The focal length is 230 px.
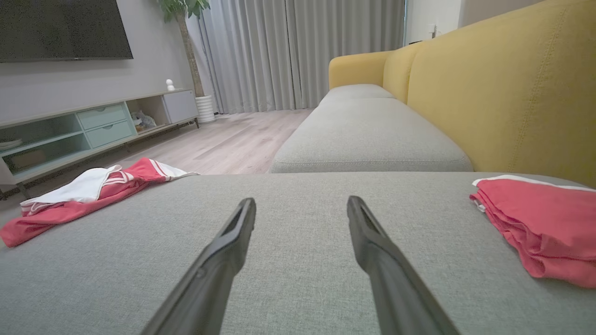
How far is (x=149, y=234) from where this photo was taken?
31.4 cm

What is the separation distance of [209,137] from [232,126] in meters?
0.480

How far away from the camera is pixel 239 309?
0.204 metres

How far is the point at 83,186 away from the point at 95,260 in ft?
0.780

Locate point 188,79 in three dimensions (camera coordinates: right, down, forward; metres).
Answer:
(-1.551, -1.507, 3.210)

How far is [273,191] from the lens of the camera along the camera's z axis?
0.391 meters

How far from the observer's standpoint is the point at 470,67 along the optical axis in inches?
25.43

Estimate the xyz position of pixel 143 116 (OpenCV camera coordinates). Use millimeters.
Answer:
(-1642, -745, 2398)

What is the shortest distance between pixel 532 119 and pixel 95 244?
31.63 inches

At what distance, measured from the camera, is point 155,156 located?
6.633 feet

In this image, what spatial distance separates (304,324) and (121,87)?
3.016 metres

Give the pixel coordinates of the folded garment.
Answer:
(540, 223)

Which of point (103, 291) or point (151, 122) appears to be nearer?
point (103, 291)

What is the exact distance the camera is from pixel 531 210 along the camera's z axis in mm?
240

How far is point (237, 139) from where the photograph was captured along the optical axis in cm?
226.5

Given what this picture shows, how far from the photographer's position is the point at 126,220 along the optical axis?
1.160 ft

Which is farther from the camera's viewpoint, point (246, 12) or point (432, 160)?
point (246, 12)

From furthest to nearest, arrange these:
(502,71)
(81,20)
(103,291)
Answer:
(81,20), (502,71), (103,291)
